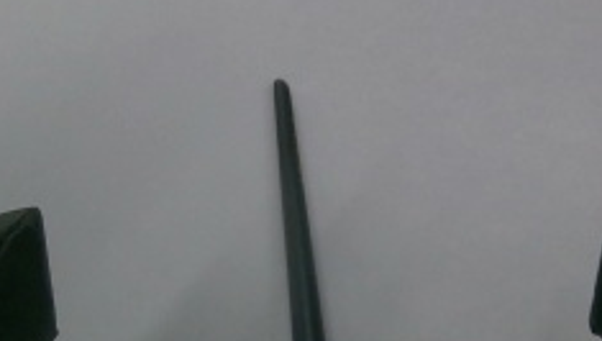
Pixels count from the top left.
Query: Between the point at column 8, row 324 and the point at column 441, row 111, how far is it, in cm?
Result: 14.6 cm.
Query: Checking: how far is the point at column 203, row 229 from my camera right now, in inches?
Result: 6.0 in.
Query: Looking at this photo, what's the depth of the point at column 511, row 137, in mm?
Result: 180 mm.
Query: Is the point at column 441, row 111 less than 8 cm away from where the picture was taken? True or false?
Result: False.
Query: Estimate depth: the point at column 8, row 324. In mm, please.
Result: 71 mm.
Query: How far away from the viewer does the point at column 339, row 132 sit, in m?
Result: 0.175 m.
